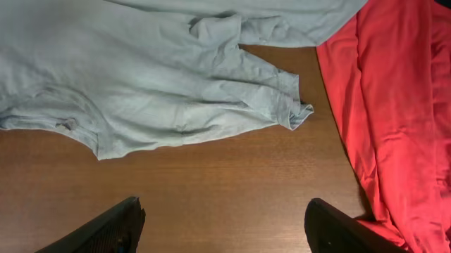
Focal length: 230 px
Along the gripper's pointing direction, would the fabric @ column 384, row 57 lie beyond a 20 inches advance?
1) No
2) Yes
1
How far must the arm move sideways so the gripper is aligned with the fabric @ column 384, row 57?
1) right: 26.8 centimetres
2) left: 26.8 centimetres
1
